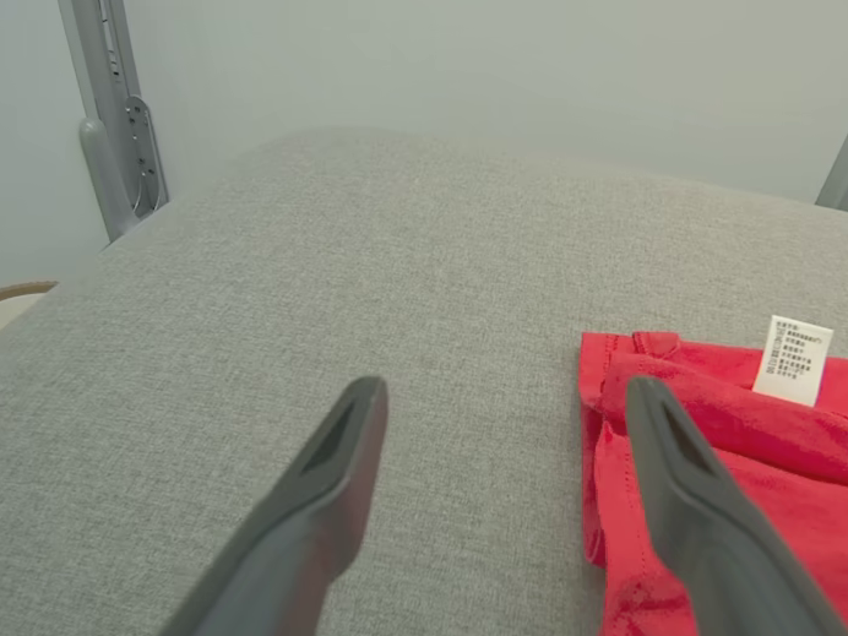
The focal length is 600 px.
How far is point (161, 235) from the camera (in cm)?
36.2
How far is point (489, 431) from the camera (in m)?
0.25
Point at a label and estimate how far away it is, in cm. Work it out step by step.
Position in the image: (789, 374)
Endpoints: (783, 399), (802, 323)
Size in pixels = sqrt((802 - 783)**2 + (399 - 323)**2) = 78 px
Real size ~ 3.1 cm
Distance = focal length * real size / size in pixels = 600 * 3.1 / 78 = 23.8 cm
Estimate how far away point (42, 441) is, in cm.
23.2
